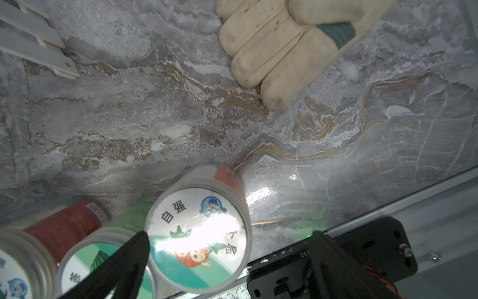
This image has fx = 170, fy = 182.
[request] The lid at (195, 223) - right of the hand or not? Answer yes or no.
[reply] No.
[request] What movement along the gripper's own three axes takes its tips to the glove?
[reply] Right by 5.7 cm / up by 10.5 cm / forward by 15.9 cm.
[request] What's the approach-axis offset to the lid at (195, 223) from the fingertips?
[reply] 1.9 cm.
